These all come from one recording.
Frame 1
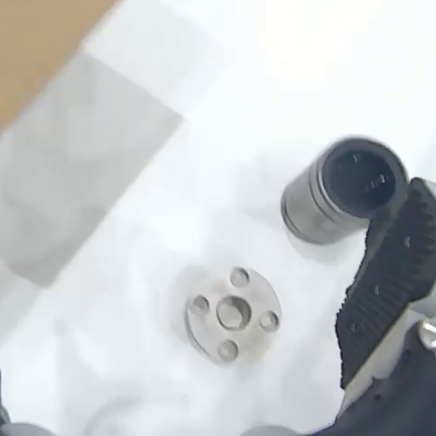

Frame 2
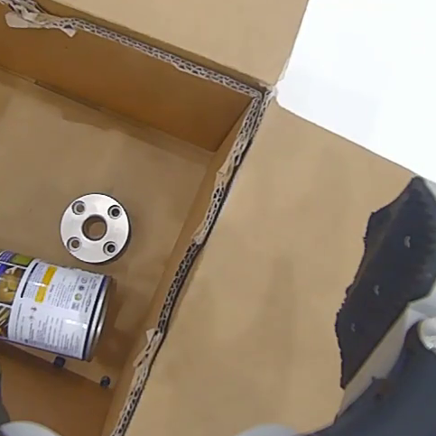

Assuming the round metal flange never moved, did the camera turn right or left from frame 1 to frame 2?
right
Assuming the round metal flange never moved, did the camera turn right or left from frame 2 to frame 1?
left
